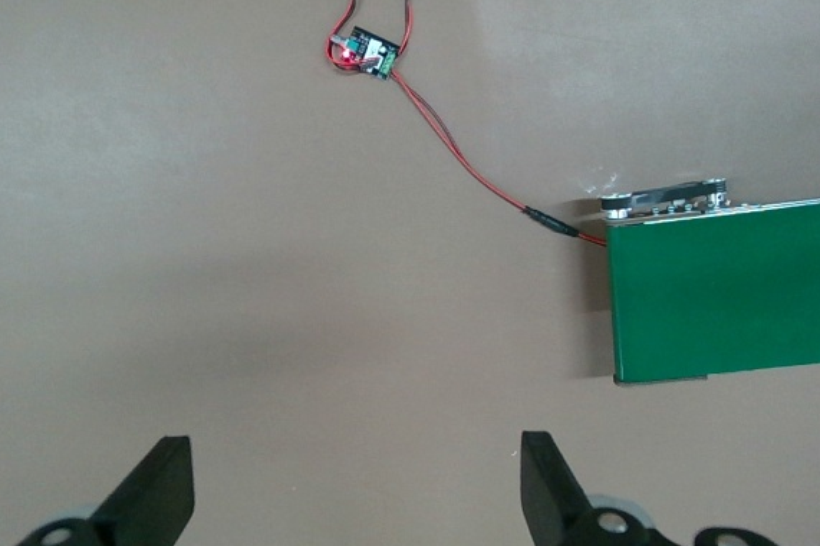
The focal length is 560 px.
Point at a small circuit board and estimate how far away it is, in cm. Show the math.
Location: (366, 49)
Opposite edges: (345, 42), (392, 63)
Size in pixels = √((392 − 345)² + (63 − 42)²) = 51 px
Real size ≈ 5.0 cm
Depth = focal length × real size / size in pixels = 560 × 5.0 / 51 = 54.9 cm
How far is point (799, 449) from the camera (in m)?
0.587
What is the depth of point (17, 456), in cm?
63.7
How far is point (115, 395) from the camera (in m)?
0.618
